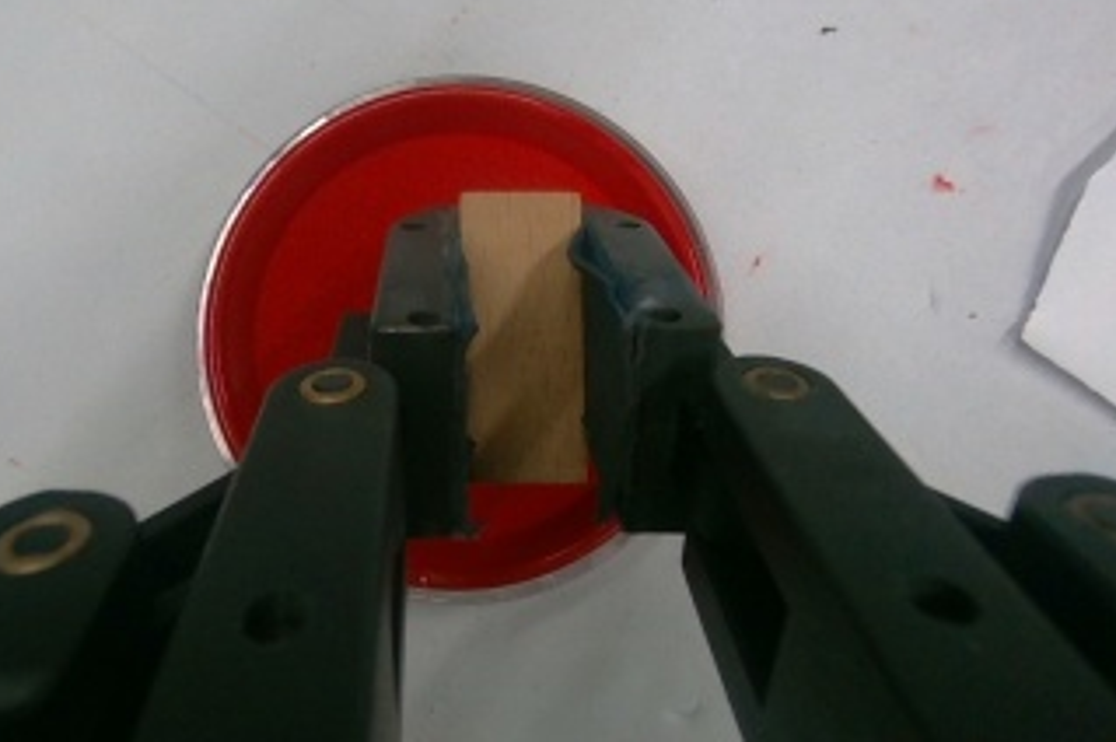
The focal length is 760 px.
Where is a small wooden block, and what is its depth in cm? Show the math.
Pixel: (523, 358)
Endpoints: (519, 192), (527, 479)
Size in pixels = sqrt((527 - 519)^2 + (479 - 192)^2) = 287 px
True size ≈ 3.8 cm
Distance = focal length * true size / size in pixels = 760 * 3.8 / 287 = 10.1 cm
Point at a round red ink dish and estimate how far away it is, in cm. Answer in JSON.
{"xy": [435, 138], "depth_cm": 11.8}
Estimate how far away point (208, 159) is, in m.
0.133
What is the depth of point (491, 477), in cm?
10.4
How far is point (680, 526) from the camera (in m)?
0.086
